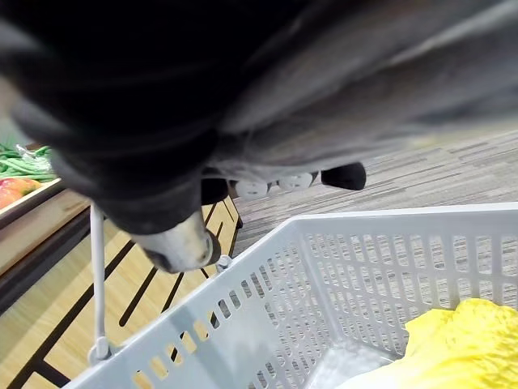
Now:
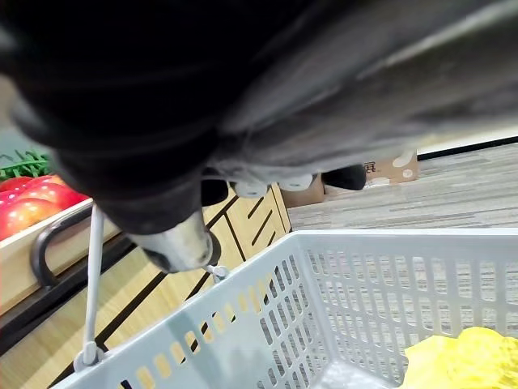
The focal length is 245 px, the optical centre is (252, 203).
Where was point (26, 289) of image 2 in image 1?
out of view
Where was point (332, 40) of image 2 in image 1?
on the gripper
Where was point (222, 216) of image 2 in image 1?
hidden
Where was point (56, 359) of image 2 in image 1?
out of view
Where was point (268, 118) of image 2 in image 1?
on the gripper
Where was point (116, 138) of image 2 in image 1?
on the gripper
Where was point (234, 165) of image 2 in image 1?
on the gripper
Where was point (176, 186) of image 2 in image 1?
on the gripper
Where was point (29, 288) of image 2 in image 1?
out of view
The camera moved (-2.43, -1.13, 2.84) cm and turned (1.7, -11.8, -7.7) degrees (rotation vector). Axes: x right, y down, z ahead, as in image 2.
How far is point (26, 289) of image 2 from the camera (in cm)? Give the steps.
In image 1: out of view, so can't triangulate
Depth ≈ 32.2 cm
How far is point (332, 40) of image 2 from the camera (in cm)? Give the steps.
In image 1: it moves with the camera, so can't triangulate
Depth ≈ 4.5 cm
